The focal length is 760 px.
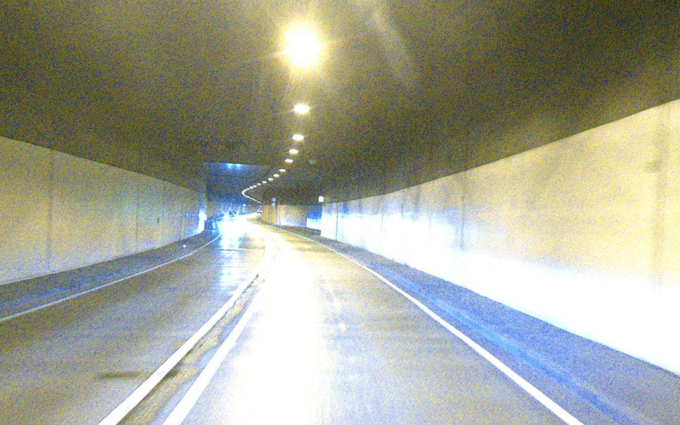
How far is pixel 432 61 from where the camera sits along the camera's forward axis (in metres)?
17.0

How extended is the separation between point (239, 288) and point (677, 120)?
37.9ft

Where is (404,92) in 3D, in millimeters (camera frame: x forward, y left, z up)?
(21120, -1776, 3155)

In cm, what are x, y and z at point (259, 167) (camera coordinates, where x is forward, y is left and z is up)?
(5914, 624, 328)

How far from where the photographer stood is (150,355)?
348 inches

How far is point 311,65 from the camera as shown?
17.4m

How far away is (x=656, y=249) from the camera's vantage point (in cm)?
815

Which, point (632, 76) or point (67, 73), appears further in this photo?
point (67, 73)

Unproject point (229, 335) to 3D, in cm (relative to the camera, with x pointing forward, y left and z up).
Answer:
(1020, 149, -158)

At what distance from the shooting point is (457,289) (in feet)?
52.4

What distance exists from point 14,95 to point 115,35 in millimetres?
2348

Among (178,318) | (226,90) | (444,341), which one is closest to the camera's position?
(444,341)

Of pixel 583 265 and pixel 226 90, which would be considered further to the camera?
pixel 226 90

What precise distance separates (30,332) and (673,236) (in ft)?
27.6

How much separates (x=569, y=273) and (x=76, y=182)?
1320 centimetres

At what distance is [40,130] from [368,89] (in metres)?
8.54

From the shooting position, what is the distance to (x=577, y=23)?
10.8m

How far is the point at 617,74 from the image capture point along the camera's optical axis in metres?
9.29

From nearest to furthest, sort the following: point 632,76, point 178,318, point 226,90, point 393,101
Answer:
1. point 632,76
2. point 178,318
3. point 226,90
4. point 393,101

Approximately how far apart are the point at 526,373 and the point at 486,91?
9.54m

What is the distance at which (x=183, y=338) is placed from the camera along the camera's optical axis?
1016 centimetres

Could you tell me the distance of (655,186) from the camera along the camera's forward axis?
323 inches

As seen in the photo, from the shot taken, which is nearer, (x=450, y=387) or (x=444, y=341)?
(x=450, y=387)
